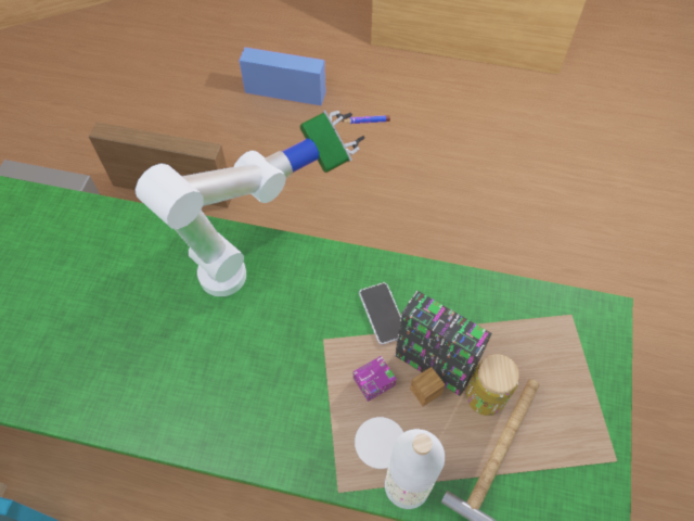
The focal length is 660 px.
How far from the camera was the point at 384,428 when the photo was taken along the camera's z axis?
1.348 metres

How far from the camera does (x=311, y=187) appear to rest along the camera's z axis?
2.761 metres

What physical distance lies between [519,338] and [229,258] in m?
0.657

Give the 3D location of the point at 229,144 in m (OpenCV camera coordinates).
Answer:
(-0.513, -0.504, 2.877)

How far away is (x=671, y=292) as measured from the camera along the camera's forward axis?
8.226 ft

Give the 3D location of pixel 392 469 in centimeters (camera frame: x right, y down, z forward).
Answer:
(7.6, 35.4, 111.9)

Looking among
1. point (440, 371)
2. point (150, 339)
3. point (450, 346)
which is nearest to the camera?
point (450, 346)

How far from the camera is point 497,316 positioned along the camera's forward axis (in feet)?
4.859

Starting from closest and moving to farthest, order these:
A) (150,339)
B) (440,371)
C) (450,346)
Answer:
(450,346), (440,371), (150,339)

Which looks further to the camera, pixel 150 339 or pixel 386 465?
pixel 150 339

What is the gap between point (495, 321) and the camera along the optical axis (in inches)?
58.04

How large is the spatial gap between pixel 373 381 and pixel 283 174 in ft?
1.632

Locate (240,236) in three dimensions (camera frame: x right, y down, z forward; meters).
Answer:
(-0.257, -0.059, 1.590)

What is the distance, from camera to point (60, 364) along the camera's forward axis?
1.425 m

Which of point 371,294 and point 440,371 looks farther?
point 371,294

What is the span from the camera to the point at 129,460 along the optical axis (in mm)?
2192

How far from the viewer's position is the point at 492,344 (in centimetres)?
144.5

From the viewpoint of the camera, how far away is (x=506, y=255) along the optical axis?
259.1 centimetres

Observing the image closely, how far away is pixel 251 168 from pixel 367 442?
2.041ft

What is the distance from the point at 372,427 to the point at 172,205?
0.597m

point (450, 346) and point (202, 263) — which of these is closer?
point (450, 346)

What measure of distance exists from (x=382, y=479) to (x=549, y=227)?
5.405 ft

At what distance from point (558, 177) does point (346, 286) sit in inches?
63.07
